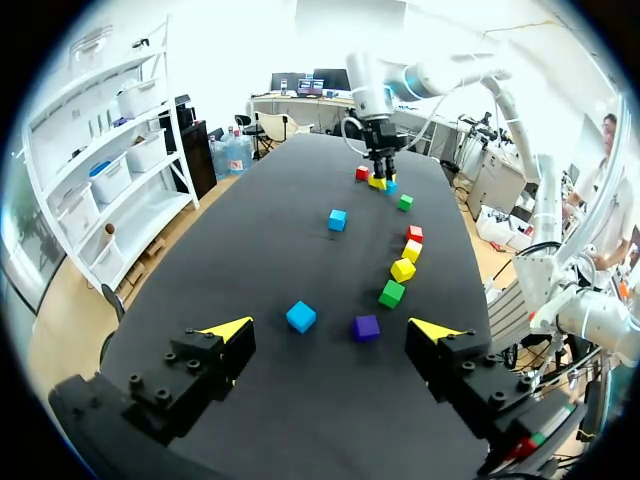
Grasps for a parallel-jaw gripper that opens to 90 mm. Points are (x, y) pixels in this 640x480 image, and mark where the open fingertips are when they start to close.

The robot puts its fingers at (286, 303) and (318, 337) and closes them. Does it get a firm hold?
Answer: Yes

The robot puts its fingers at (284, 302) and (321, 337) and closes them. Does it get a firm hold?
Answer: Yes

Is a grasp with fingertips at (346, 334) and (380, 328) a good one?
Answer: Yes

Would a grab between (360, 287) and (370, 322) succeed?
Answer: No

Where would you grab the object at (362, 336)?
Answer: [[361, 312], [375, 348]]

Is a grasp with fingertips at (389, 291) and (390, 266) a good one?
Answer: No

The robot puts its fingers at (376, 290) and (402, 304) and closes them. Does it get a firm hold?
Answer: Yes

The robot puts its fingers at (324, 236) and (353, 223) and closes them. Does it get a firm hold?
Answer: No

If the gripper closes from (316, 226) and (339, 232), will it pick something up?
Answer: No

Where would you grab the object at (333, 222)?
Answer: [[325, 221], [348, 226]]

